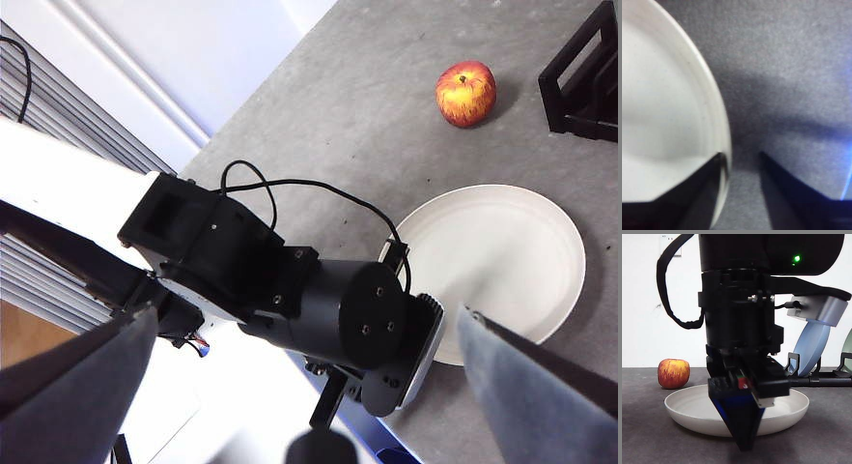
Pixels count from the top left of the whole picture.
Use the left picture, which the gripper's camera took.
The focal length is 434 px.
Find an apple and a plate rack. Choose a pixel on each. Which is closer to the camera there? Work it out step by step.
Apple: at (465, 92), depth: about 51.6 cm
Plate rack: at (584, 77), depth: about 46.0 cm
Depths: 46.0 < 51.6
Answer: plate rack
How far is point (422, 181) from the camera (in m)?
0.553
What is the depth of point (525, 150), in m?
0.496
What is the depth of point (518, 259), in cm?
42.9
